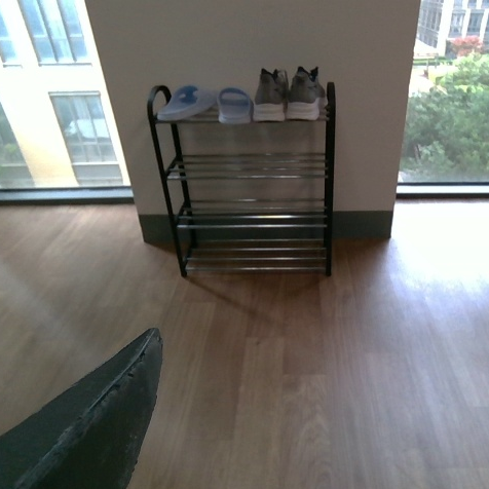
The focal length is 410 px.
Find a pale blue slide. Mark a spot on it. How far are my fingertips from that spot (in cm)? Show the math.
Where the fingertips would meet: pixel (331, 343), depth ≈ 10.0 cm
Pale blue slide: pixel (185, 102), depth ≈ 115.0 cm
Forward = object depth − fingertip depth = 115.0 − 10.0 = 105.0 cm
Right of the fingertips ≈ -32.9 cm
Down from the fingertips ≈ -44.4 cm
Total distance = √(forward² + right² + down²) = √(105.0² + (-32.9)² + (-44.4)²) = 118.7 cm
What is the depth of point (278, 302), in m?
1.226
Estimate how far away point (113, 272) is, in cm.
136.2
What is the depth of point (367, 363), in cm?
102.6
